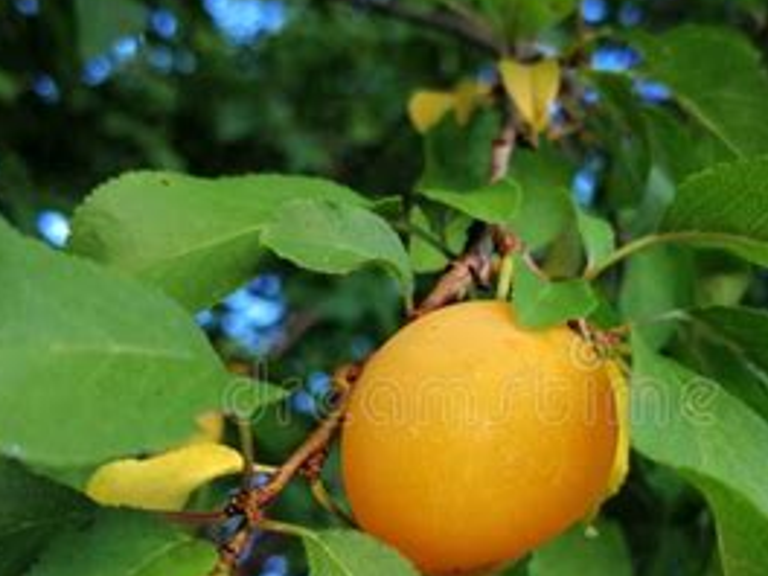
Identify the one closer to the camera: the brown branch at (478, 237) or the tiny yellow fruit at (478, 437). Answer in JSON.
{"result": "tiny yellow fruit"}
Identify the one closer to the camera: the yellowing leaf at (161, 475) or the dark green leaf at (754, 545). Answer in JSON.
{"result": "dark green leaf"}
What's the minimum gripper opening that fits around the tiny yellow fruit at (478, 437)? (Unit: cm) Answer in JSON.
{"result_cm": 3.0}
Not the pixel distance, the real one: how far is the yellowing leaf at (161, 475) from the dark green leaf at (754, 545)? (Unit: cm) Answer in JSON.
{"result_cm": 6.9}
